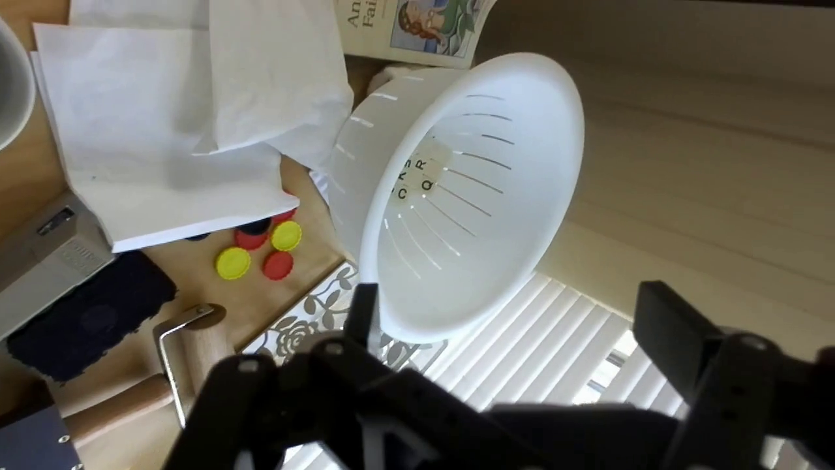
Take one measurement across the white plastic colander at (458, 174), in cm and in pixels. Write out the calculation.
Real size ≈ 24.4 cm
Endpoints: (440, 68), (483, 318)
Apparent size = √((483 - 440)² + (318 - 68)²) = 254 px
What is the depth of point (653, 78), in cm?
107.0
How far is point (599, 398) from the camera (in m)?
0.504
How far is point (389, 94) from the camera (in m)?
0.393
